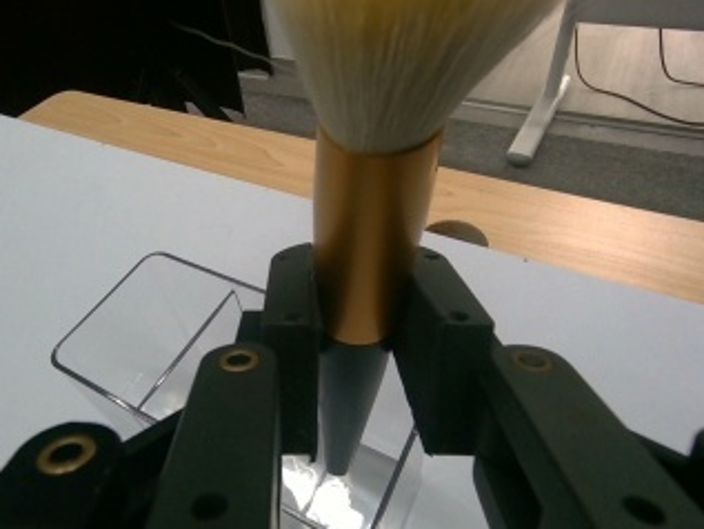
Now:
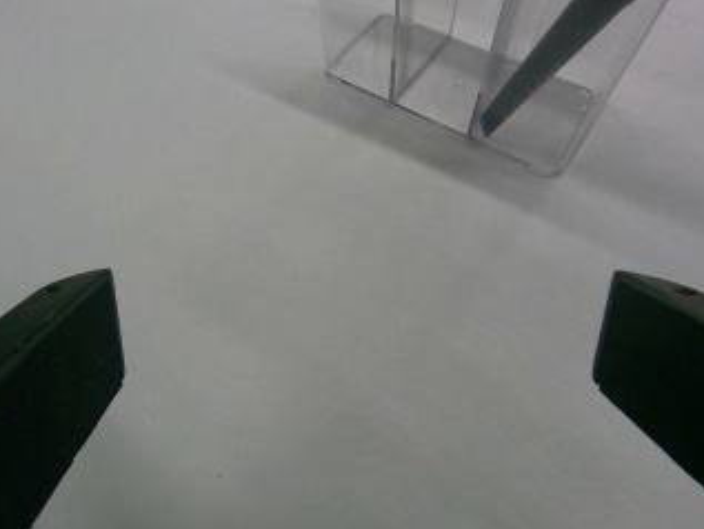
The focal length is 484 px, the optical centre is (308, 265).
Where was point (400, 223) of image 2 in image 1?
out of view
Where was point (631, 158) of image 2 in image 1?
out of view
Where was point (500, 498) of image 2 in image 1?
out of view
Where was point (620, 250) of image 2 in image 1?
out of view
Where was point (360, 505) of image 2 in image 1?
out of view
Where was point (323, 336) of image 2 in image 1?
out of view
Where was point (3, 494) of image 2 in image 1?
on the gripper
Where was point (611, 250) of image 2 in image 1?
out of view
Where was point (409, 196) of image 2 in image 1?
out of view
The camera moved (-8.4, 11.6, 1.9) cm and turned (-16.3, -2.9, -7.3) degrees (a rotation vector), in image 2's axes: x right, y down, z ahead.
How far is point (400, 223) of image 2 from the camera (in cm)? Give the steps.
Same point in image 1: out of view, so can't triangulate
Estimated depth ≈ 20.6 cm
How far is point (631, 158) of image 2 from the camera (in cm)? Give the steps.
Same point in image 1: out of view, so can't triangulate
Estimated depth ≈ 21.0 cm
